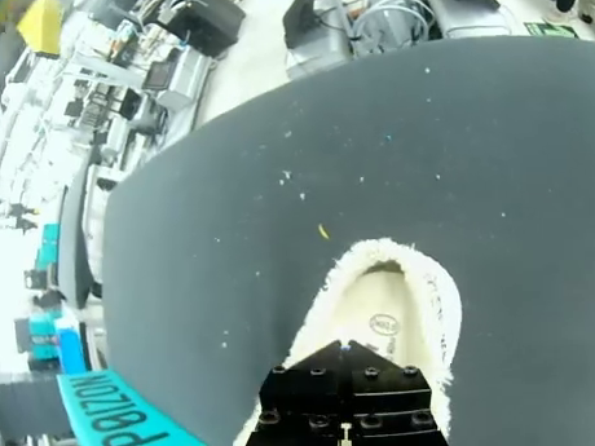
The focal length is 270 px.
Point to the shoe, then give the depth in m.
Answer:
(422, 304), 0.103 m

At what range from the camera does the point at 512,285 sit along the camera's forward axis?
11.8cm

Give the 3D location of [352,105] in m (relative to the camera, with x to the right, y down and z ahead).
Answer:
(0.040, -0.093, 0.197)

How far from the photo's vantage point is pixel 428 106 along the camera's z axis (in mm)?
163

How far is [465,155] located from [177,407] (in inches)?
16.80

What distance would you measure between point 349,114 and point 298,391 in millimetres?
189

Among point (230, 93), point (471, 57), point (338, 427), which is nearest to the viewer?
point (338, 427)

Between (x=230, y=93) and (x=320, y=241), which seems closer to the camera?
(x=320, y=241)

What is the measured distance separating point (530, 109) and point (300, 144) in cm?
17.8

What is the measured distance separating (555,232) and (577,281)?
1.34 inches

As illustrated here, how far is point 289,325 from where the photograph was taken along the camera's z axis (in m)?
0.200

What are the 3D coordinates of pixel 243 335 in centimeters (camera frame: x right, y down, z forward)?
(-5.0, 9.8, 22.6)

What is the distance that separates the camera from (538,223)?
4.45 inches

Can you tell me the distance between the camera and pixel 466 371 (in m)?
0.124

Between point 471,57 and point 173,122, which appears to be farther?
point 173,122

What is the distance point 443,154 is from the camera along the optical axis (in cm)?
15.3

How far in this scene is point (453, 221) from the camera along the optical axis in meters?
0.144

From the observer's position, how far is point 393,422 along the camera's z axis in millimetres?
58

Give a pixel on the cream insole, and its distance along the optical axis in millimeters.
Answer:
(378,297), 127 millimeters
